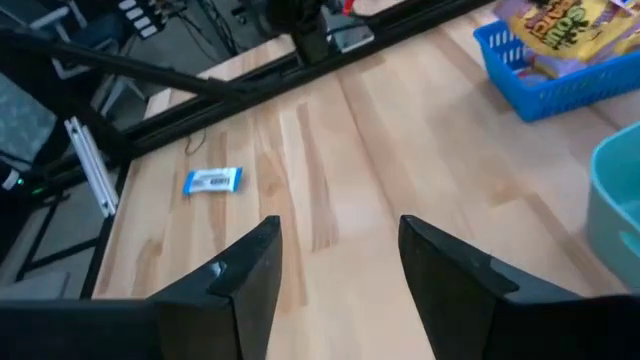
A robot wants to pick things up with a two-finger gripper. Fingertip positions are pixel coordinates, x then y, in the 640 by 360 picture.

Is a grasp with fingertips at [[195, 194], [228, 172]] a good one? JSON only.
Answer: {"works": false, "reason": "slips"}

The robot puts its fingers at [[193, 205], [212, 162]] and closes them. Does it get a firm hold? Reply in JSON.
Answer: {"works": true}

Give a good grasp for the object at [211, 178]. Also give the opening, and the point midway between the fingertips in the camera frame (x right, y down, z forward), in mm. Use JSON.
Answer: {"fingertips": [[204, 200], [219, 167]], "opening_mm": 52, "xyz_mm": [-141, 7, 435]}

